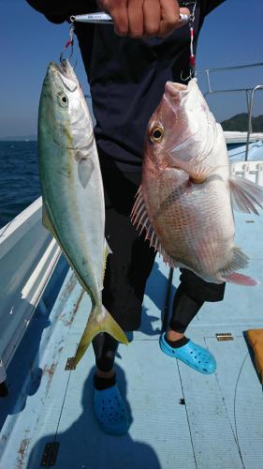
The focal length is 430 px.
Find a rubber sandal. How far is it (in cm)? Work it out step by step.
Pixel: (191, 355)
Endpoints: (160, 341), (215, 367)
Size in the image = √((215 − 160)² + (367 − 341)²) = 61 px
Actual size ≈ 22.3 cm
Distance = focal length × actual size / size in the image = 430 × 22.3 / 61 = 157.2 cm
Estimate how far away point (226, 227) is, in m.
0.964
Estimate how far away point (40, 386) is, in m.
1.516
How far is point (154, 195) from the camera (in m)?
0.966
